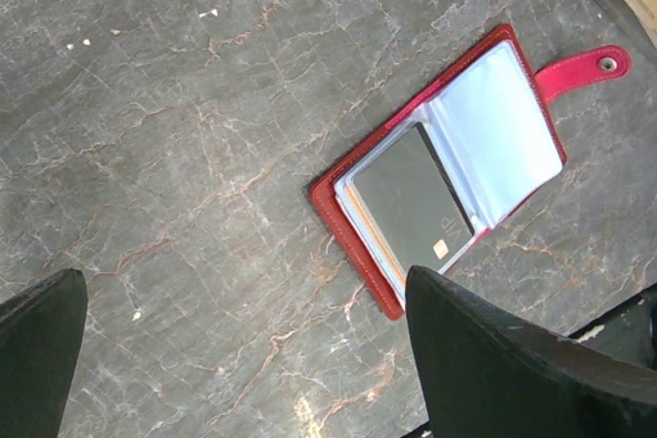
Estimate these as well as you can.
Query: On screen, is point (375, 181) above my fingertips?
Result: Yes.
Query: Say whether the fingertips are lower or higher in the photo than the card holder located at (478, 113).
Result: Lower.
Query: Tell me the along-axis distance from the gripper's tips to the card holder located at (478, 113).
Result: 16.4 cm.
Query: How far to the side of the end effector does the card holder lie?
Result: Right: 13.5 cm.
